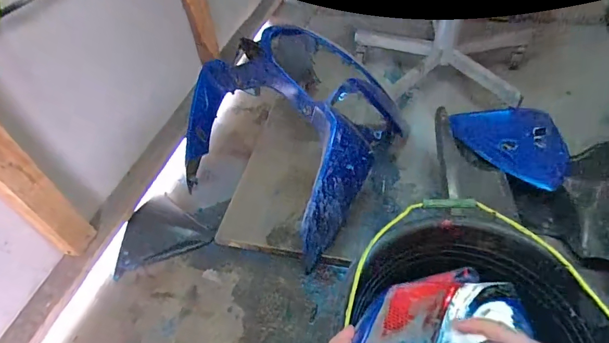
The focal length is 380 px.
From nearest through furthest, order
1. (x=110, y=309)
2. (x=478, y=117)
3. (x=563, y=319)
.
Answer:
(x=563, y=319)
(x=110, y=309)
(x=478, y=117)

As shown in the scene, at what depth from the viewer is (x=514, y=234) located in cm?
52.8

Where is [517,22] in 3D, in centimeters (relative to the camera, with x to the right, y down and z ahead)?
(62.1, -43.4, 111.8)

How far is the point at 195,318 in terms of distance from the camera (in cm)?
76.5

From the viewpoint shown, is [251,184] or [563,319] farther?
[251,184]

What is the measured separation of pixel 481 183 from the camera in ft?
2.500

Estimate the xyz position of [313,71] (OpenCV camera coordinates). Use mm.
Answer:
(25, -293, 1129)

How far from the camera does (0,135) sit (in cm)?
58.7

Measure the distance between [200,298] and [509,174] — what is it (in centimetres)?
70.7

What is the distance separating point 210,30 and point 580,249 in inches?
42.33

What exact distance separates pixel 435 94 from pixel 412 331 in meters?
0.934

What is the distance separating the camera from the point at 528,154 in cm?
85.7

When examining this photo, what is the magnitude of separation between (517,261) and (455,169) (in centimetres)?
27.3

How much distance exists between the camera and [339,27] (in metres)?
1.597

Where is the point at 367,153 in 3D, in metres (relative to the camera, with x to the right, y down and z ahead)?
(0.123, -0.035, 0.749)

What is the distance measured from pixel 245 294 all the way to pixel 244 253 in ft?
0.292

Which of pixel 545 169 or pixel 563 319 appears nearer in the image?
pixel 563 319

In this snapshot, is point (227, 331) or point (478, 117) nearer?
point (227, 331)

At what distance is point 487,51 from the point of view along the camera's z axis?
1146 millimetres

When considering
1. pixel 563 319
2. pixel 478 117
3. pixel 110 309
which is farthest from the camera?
pixel 478 117

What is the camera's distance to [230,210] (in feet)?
2.909

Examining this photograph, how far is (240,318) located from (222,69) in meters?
0.537

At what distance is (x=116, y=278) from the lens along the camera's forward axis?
81.7cm
